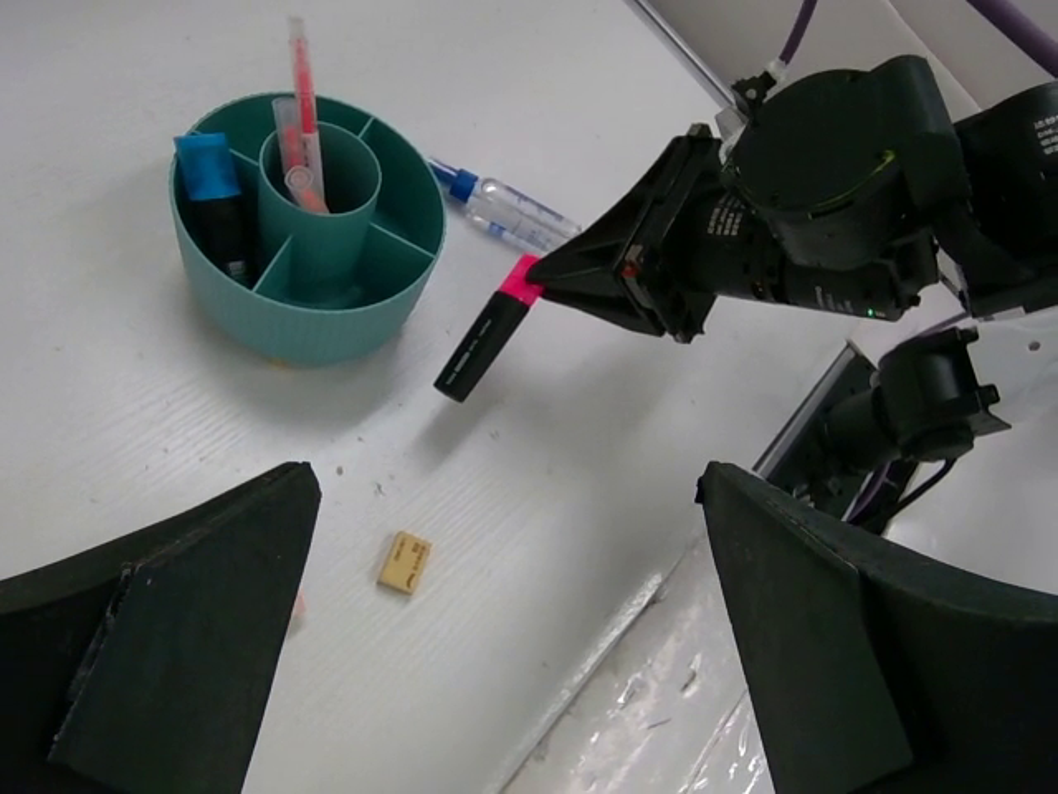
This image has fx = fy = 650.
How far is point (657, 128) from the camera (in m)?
0.64
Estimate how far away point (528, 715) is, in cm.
39.4
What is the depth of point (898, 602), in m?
0.07
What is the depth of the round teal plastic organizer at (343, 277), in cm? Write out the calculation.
Physical size ≈ 15.7 cm
Edge pixels: (240, 341), (356, 108)
Size in pixels = √((356 - 240)² + (341 - 108)²) = 260 px
Depth = focal length × physical size / size in pixels = 650 × 15.7 / 260 = 39.2 cm
